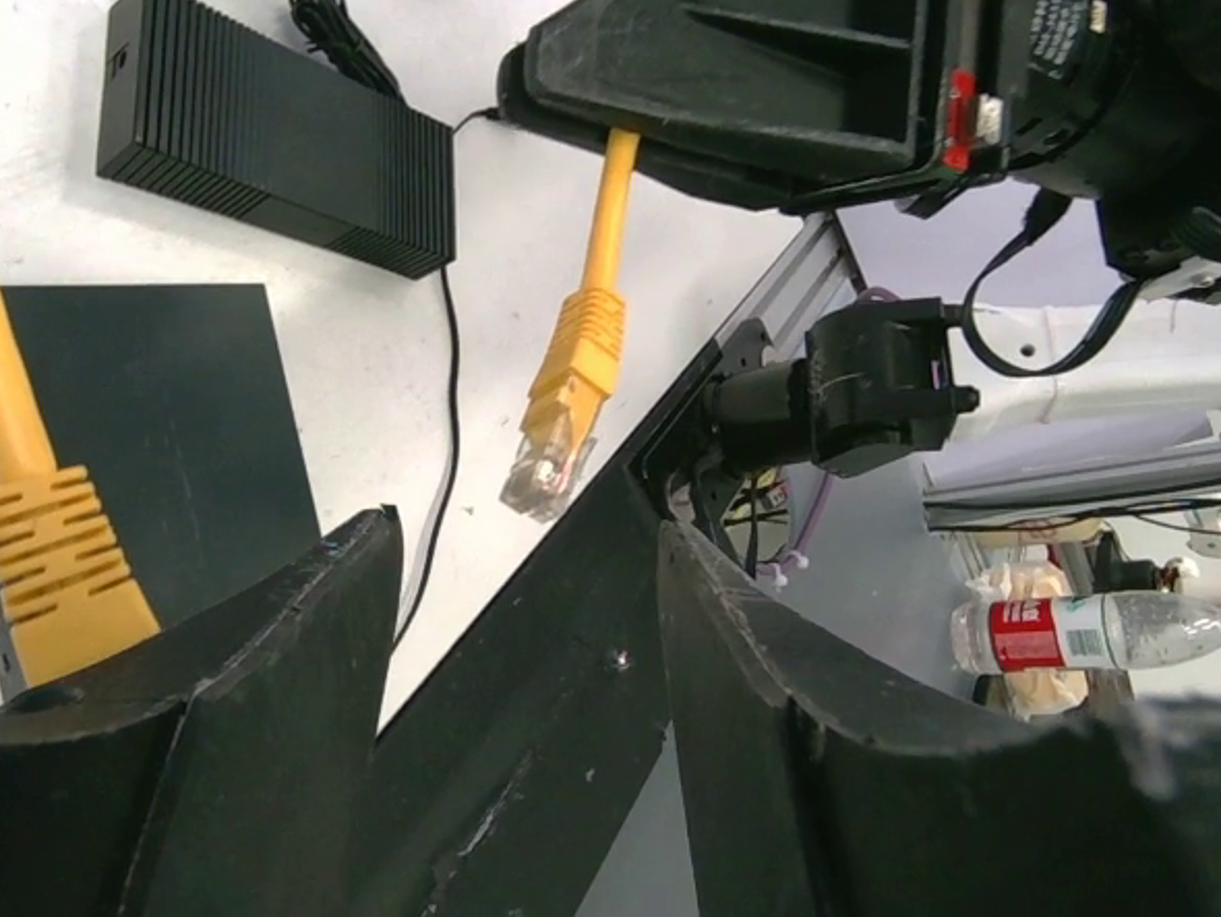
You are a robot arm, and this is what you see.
To blur out the yellow plug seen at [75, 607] for privacy, which half of the image should I blur, left or right?
(1) left
(2) right
1
For the yellow plug to be kept by the crop, which half of the frame should be trimmed off, left or right?
(1) left
(2) right
2
Cutting the print down the middle and keeping only the left piece, would you still have most of the ribbed black box seen at [241, 131]?
(1) yes
(2) no
1
